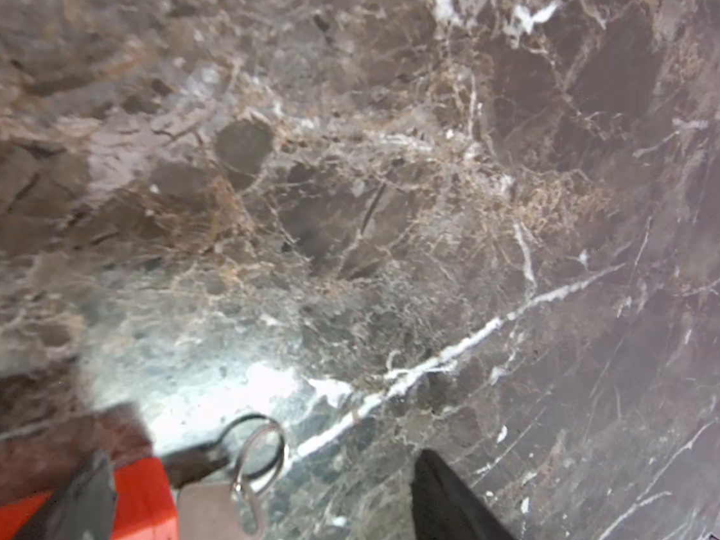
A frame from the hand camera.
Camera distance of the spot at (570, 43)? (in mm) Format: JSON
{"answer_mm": 185}
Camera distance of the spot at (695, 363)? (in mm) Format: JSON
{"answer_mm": 416}
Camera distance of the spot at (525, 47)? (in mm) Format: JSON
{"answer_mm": 168}
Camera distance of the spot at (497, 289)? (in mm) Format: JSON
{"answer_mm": 202}
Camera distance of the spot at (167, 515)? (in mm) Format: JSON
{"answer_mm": 100}
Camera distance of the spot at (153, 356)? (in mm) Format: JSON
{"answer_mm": 105}
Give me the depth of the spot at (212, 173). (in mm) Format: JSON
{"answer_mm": 102}
